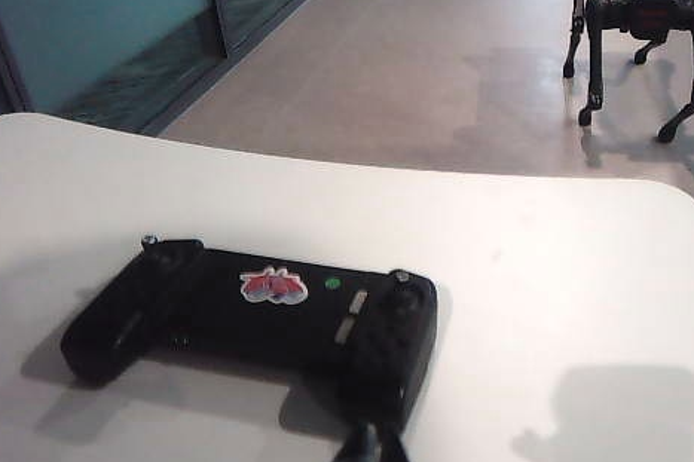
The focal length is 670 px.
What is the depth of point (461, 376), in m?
0.417
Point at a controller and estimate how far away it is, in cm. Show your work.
Pixel: (345, 327)
Edges: (89, 303), (429, 354)
Size in the image = sqrt((429 - 89)^2 + (354 - 303)^2) = 344 px
Actual size ≈ 21.7 cm
Depth = focal length * actual size / size in the image = 670 * 21.7 / 344 = 42.3 cm
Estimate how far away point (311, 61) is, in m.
2.519
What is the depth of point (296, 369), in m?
0.408
